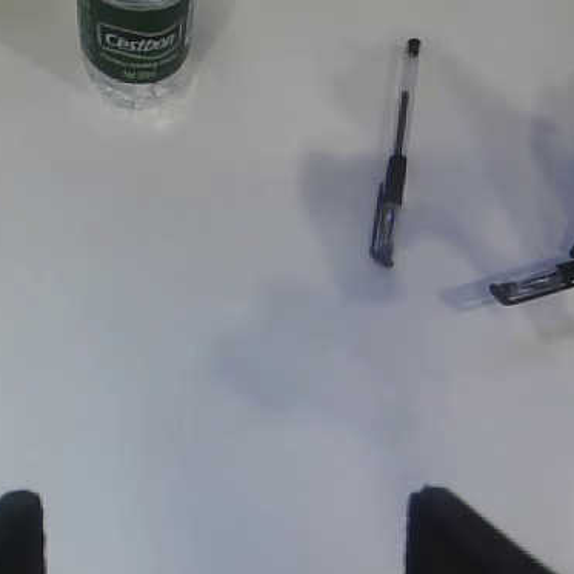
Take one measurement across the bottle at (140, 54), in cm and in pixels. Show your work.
Actual size ≈ 5.5 cm
Edges: (83, 54), (188, 54)
Size in the image = 188 - 83 = 105 px
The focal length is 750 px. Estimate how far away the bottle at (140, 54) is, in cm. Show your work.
Distance = focal length × actual size / size in the image = 750 × 5.5 / 105 = 39.3 cm
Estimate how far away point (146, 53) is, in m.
0.381
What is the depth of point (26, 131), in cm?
41.7
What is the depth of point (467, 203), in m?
0.427
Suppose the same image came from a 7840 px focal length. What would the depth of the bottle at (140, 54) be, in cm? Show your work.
Distance = focal length × actual size / size in the image = 7840 × 5.5 / 105 = 410.7 cm
